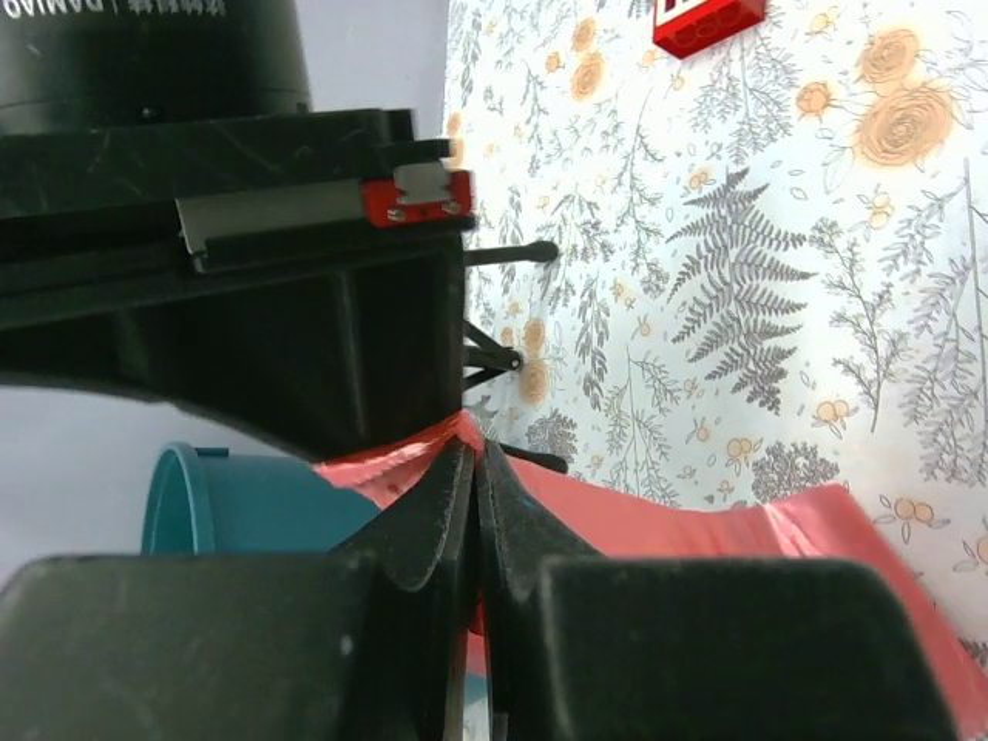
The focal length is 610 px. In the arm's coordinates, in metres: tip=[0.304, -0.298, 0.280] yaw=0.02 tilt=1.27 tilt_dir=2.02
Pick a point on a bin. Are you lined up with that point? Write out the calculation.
Bin: pixel (233, 500)
Spot straight below the gripper: (897, 464)
Error right in the image ≈ -0.273 m
Error up in the image ≈ -0.021 m
Image right, in the arm's axes = (cos(yaw), sin(yaw)) = (cos(0.02), sin(0.02)) = (1.000, 0.020)
Image up, in the arm's axes = (-sin(yaw), cos(yaw)) = (-0.020, 1.000)
Move = error right · image right + error up · image up = -0.273 · (1.000, 0.020) + (-0.021) · (-0.020, 1.000) = (-0.273, -0.026) m
New position = tip + move = (0.304, -0.298) + (-0.273, -0.026) = (0.031, -0.324) m
Length of the move = √((-0.273)² + (-0.026)²) = 0.274 m
Lined up (within 0.02 m)? 0.274 ≥ 0.02, so no
